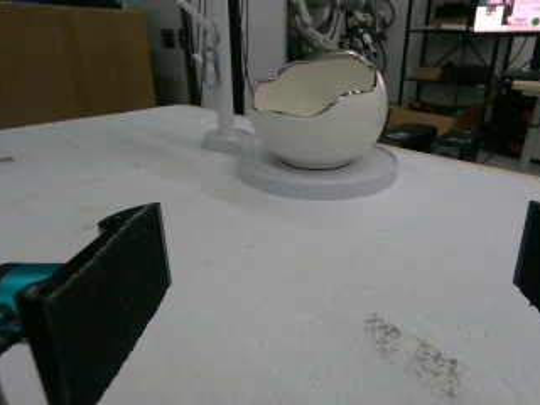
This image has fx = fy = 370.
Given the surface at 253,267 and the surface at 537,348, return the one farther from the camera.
The surface at 253,267
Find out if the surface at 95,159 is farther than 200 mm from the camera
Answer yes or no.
Yes
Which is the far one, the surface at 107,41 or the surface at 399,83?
The surface at 399,83
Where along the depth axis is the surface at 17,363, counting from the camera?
170 mm
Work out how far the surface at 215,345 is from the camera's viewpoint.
174 mm
